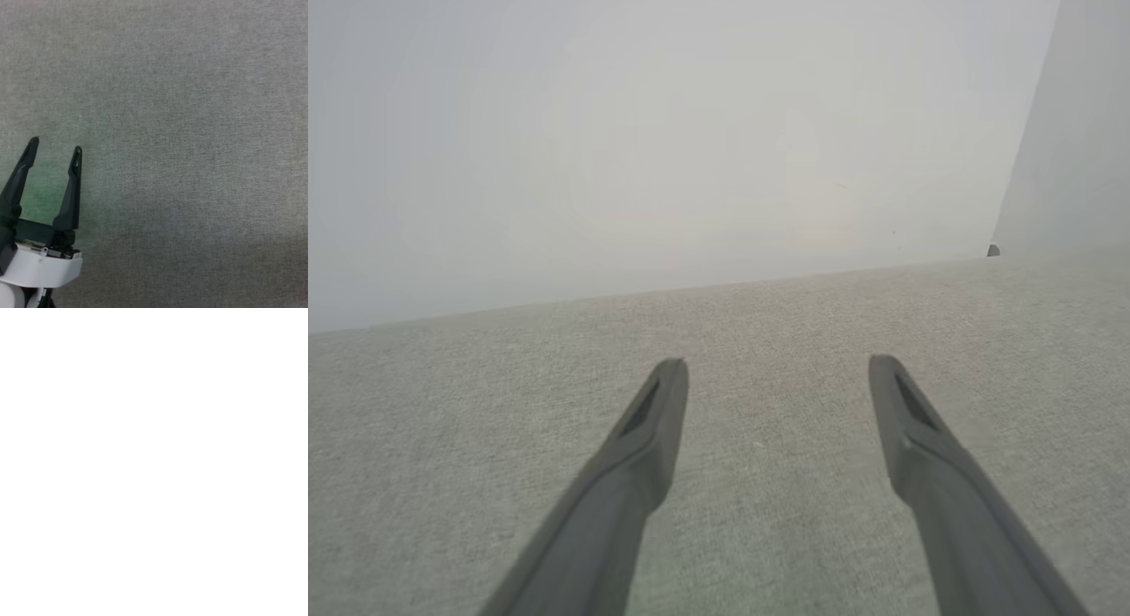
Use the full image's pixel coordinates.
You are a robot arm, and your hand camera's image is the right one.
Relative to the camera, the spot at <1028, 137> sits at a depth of 22.0 in.
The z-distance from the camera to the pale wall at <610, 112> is 18.1 in.
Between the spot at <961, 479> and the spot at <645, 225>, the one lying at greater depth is the spot at <645, 225>.
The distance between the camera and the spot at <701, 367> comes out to 9.8 in.
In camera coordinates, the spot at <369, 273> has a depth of 19.5 in.
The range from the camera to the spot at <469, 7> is 15.8 in.
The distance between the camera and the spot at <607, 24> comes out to 16.6 in.
